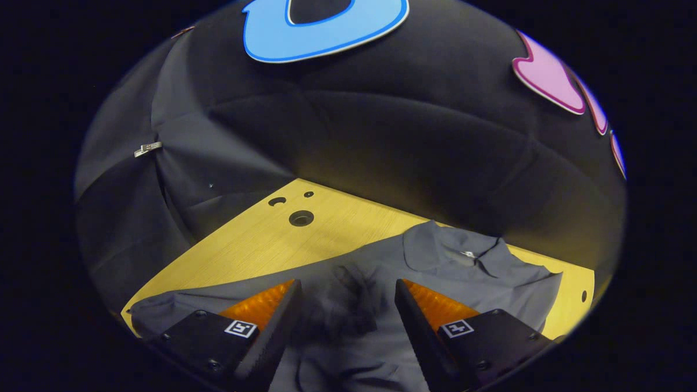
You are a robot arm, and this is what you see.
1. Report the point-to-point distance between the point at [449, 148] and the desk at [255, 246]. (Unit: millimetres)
Going straight from the point at [449, 148] to the desk at [255, 246] covers 377 mm.
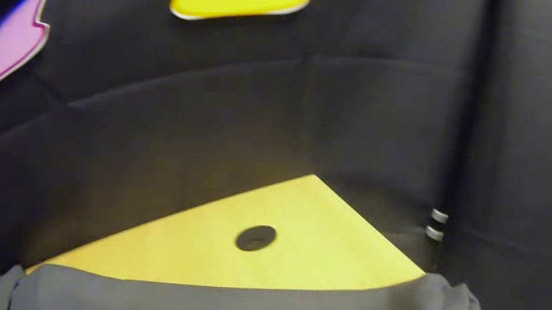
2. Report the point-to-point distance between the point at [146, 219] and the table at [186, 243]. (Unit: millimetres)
Going straight from the point at [146, 219] to the table at [186, 243] covers 116 mm.
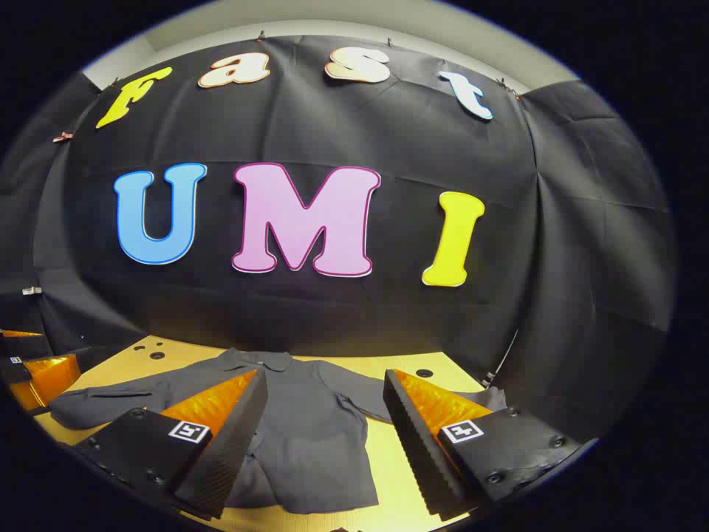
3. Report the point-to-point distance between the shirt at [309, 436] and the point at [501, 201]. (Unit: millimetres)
Going straight from the shirt at [309, 436] to the point at [501, 201] covers 867 mm.
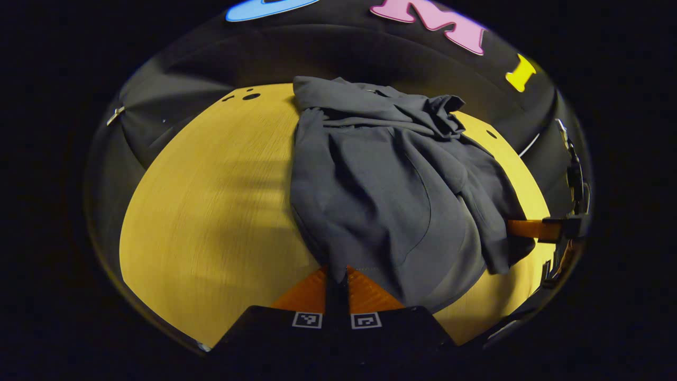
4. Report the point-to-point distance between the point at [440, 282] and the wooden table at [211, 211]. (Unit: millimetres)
Going straight from the point at [440, 282] to the wooden table at [211, 211] covers 256 mm.
